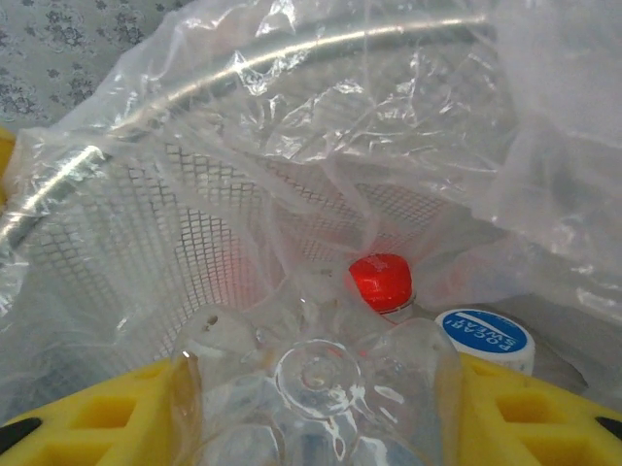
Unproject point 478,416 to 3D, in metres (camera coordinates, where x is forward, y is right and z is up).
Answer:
(0.067, 0.029, -0.032)

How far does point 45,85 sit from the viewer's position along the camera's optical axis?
525 mm

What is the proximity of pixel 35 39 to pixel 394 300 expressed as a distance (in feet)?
1.975

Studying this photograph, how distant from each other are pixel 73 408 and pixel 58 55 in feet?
2.004

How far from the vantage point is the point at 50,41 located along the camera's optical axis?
0.503 meters

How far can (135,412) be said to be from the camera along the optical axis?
0.217ft

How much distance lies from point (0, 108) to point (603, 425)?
67.0cm

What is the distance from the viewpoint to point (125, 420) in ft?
0.228

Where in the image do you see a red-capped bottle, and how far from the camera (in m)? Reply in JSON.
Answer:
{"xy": [381, 282], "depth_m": 0.124}

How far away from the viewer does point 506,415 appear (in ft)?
0.226

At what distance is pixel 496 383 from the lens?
0.244ft

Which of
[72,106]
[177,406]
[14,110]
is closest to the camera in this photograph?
[177,406]

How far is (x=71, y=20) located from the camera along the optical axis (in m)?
0.507

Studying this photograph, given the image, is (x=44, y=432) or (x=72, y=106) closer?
(x=44, y=432)

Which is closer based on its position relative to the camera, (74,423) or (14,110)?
(74,423)

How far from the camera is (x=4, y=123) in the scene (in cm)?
51.3

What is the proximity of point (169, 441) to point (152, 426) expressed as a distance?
12 mm

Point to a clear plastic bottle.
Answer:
(316, 388)

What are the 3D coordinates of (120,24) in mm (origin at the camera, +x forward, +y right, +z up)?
(553, -282, 308)
